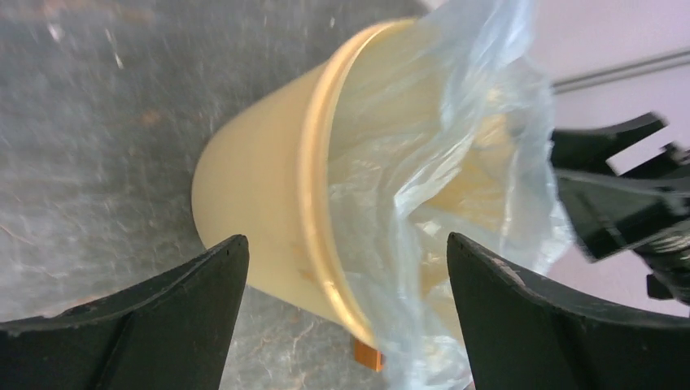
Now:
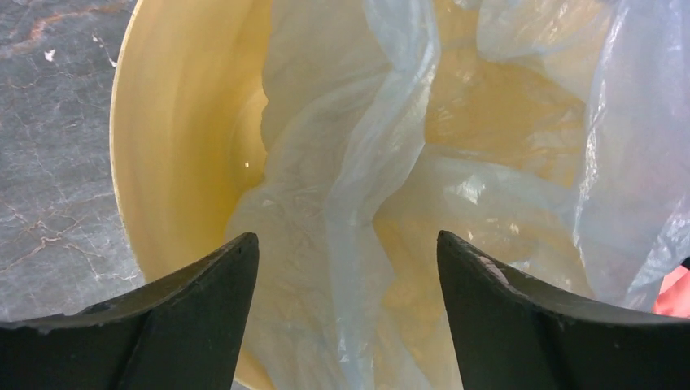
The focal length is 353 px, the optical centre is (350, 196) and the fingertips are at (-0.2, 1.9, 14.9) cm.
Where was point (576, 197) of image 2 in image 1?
[499, 236]
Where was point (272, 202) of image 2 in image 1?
[342, 196]
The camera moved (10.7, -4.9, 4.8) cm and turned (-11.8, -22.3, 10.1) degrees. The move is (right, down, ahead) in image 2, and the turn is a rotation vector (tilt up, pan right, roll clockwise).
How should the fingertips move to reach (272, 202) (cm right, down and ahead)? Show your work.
Same point in image 1: (342, 196)
Lens distortion: small
Corrected for the turn = (342, 196) rotated by (11.8, 22.3, -10.1) degrees = (480, 108)
Shift in x = 480 - 272 = 208 px
Pixels from centre = 480 - 350 = 130 px
Depth = (focal length * move right - pixels from centre * move ahead) / shift = (353 * 10.7 - 130 * 4.8) / 208 = (3777.1 - 624) / 208 = 3153.1 / 208 = 15.2 cm
Right of the camera = (x - centre x) * depth / focal length = (272 - 350) * 15.2 / 353 = -3.4 cm
Down from the camera = (y - centre y) * depth / focal length = (202 - 196) * 15.2 / 353 = 0.3 cm
From the fingertips = (right, down, depth) - fingertips = (-3.4, 0.3, 15.2) - (-0.2, 1.9, 14.9) = (-3.2, -1.6, 0.3) cm
Between the fingers? maybe
